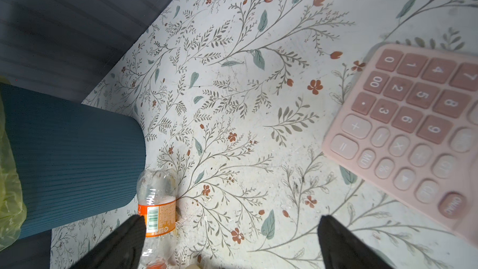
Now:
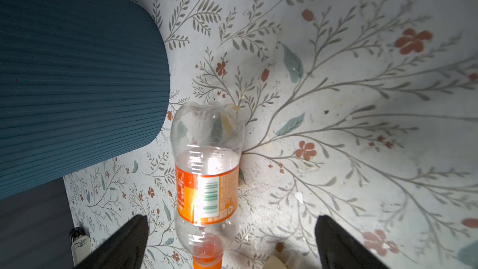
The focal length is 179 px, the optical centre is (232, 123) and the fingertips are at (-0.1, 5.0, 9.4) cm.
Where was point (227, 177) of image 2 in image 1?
[163, 207]
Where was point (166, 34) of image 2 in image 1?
[145, 133]
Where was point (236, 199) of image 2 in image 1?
[173, 225]
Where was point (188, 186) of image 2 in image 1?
[144, 214]
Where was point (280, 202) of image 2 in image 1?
[198, 225]
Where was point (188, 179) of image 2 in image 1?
[144, 209]
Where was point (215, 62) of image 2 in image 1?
[168, 147]
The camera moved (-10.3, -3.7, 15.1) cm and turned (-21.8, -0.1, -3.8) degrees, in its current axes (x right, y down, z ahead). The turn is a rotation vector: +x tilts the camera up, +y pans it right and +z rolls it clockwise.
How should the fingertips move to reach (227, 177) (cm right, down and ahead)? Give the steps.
In image 1: (163, 207)
Lens distortion: small
Without the rotation = (163, 207) rotated by (21.8, 0.1, 3.8) degrees = (167, 129)
Parallax in x = 167 - 227 = -60 px
Pixels from centre = 167 - 232 = -65 px
Depth = (focal length × move right - pixels from centre × move ahead) / parallax = (179 × (-10.3) - (-65) × 15.1) / (-60) = (-1843.7 - (-981.5)) / (-60) = -862.2 / (-60) = 14.4 cm
Right of the camera ≈ -0.4 cm
Down from the camera ≈ 4.0 cm
Offset = (right, down, depth) - fingertips = (-0.4, 4.0, 14.4) - (-0.1, 5.0, 9.4) = (-0.3, -1.0, 5.0) cm
Between the fingers? no
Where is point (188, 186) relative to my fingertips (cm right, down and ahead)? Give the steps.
In image 1: (144, 214)
Lens distortion: small, but non-square pixels can throw off triangulation
Estimated depth ≈ 14.0 cm
Right of the camera ≈ -3.4 cm
Down from the camera ≈ 4.6 cm
Offset = (right, down, depth) - fingertips = (-3.4, 4.6, 14.0) - (-0.1, 5.0, 9.4) = (-3.3, -0.4, 4.6) cm
Between the fingers? no
